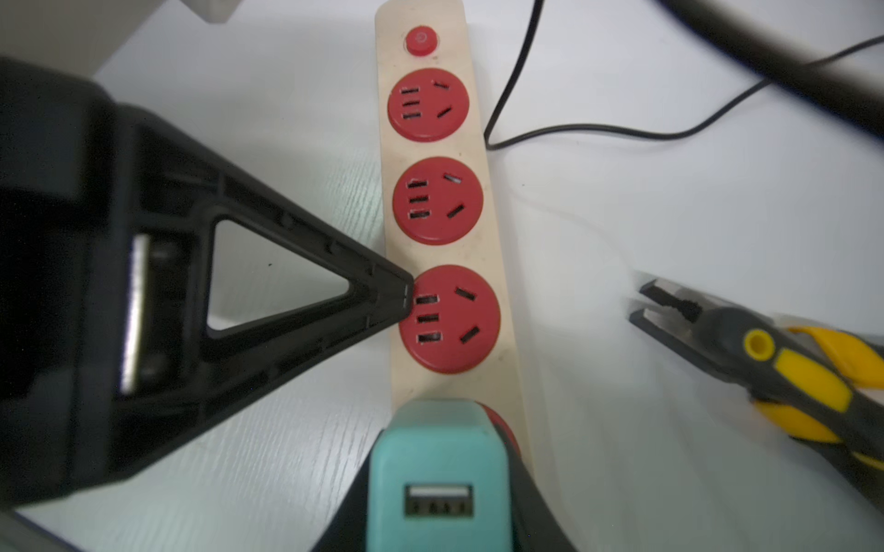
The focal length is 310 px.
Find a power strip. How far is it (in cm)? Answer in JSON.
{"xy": [440, 217], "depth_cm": 11.9}
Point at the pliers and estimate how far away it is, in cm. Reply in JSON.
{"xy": [802, 369], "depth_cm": 8.9}
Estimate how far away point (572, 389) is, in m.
0.125
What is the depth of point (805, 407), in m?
0.096
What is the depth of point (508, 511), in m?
0.060
